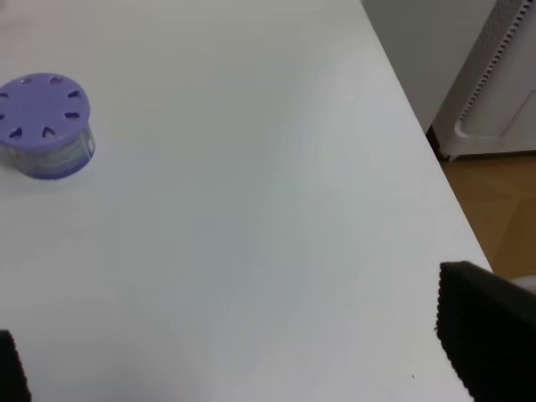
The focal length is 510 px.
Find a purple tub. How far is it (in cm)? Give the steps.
Location: (43, 124)
Edge pixels: (47, 73), (47, 179)
Span in pixels = 179 - 73 = 106 px
Actual span ≈ 8.0 cm
Depth = focal length * actual span / span in pixels = 510 * 8.0 / 106 = 38.5 cm
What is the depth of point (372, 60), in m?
0.525
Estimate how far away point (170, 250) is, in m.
0.375
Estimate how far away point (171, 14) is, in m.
0.538
